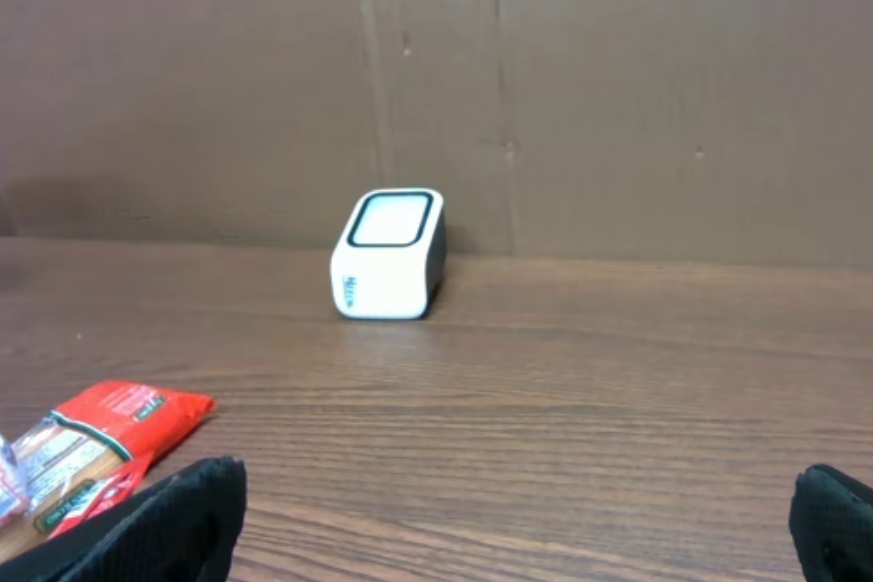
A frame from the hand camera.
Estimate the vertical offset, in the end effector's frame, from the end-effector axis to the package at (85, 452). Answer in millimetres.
164 millimetres down

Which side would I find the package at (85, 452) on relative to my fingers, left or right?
left

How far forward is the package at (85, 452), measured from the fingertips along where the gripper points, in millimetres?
approx. 194 millimetres

